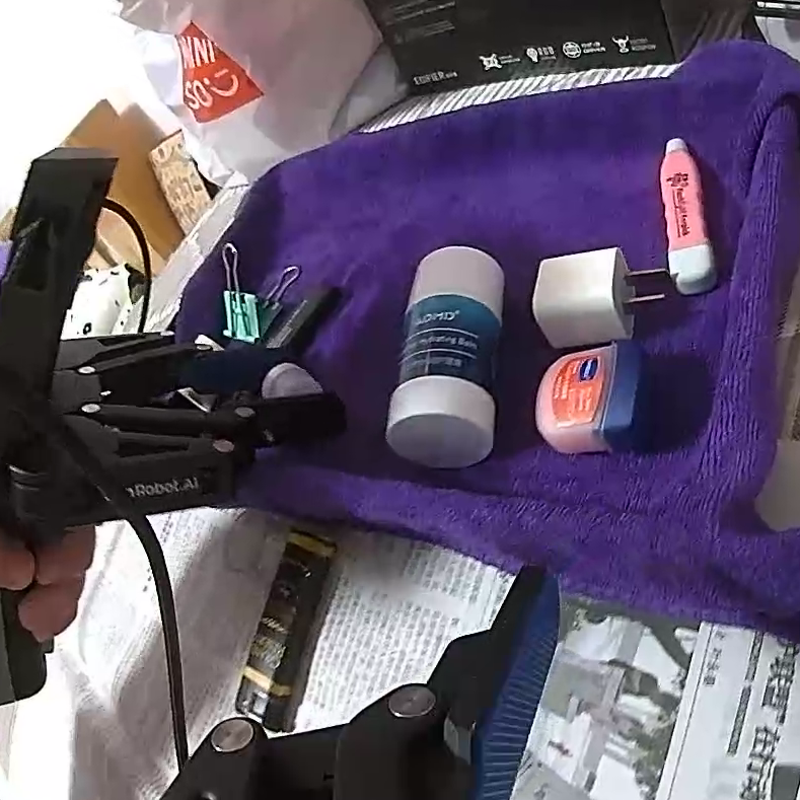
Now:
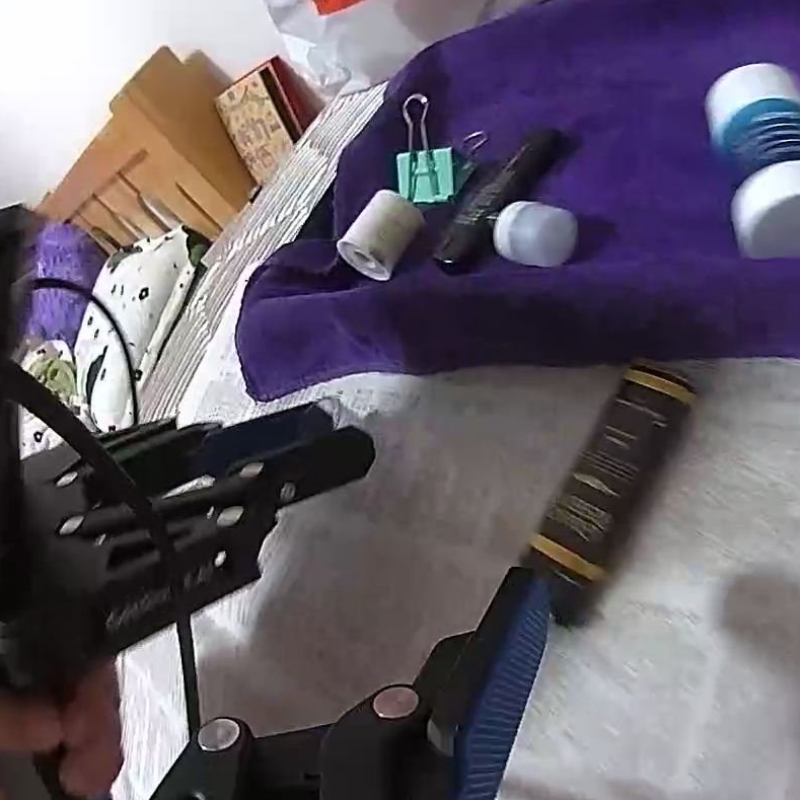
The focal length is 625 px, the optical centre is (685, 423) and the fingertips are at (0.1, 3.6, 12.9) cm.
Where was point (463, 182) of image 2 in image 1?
[268, 324]
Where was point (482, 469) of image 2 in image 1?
[229, 599]
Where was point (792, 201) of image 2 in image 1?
[416, 420]
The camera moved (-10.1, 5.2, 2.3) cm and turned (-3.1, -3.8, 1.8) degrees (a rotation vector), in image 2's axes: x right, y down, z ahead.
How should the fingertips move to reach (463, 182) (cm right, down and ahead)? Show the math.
In image 1: (268, 324)
Lens distortion: too large to triangulate
Depth by eye ≈ 26.4 cm
Right of the camera ≈ -10.4 cm
Down from the camera ≈ -11.3 cm
From the fingertips = (right, down, depth) - fingertips = (-10.4, -11.3, 26.4) - (0.1, 3.6, 12.9) = (-10.5, -14.9, 13.5) cm
If I closed now, would that point be between the fingertips? no
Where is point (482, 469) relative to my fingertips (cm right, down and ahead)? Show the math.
In image 1: (229, 599)
Lens distortion: too large to triangulate
Depth by eye ≈ 19.5 cm
Right of the camera ≈ -6.6 cm
Down from the camera ≈ 1.5 cm
From the fingertips = (right, down, depth) - fingertips = (-6.6, 1.5, 19.5) - (0.1, 3.6, 12.9) = (-6.7, -2.1, 6.6) cm
If I closed now, would that point be between the fingertips? no
